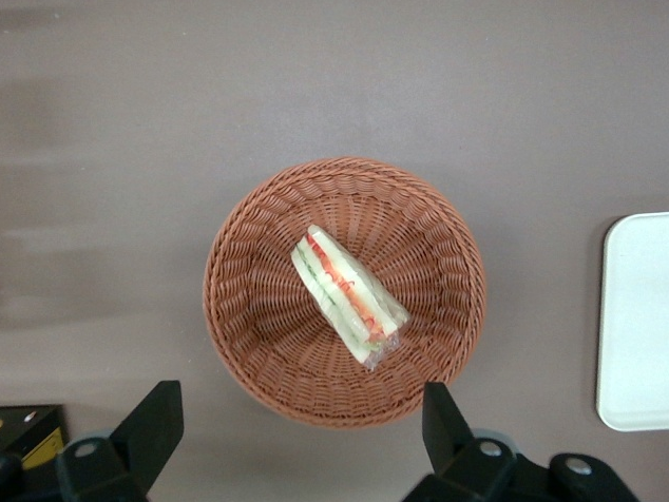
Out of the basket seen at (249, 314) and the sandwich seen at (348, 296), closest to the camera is the sandwich.
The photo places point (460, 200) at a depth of 458 millimeters.
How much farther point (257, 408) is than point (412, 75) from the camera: 74 millimeters.
